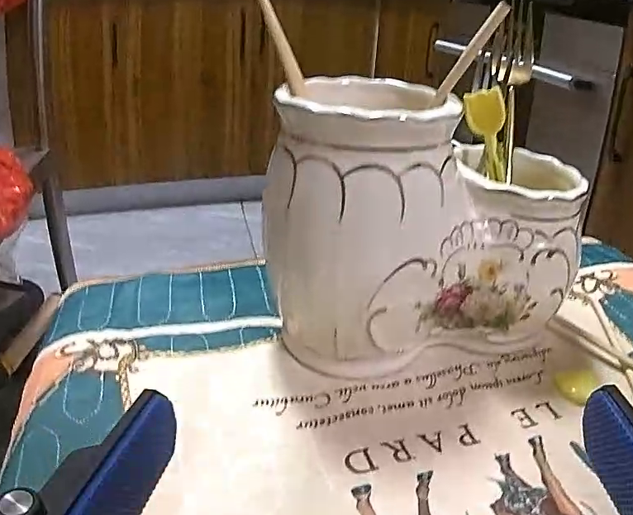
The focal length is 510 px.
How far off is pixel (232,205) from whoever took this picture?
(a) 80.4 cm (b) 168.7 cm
(b)

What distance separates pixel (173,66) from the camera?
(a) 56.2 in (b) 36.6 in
(a)

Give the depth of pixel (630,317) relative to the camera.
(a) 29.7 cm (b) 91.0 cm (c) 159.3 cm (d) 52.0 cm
(a)

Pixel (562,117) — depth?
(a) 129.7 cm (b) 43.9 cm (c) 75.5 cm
(c)

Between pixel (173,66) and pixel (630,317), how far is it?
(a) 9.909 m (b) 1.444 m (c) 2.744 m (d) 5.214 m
(b)

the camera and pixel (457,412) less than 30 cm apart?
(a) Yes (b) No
(a)

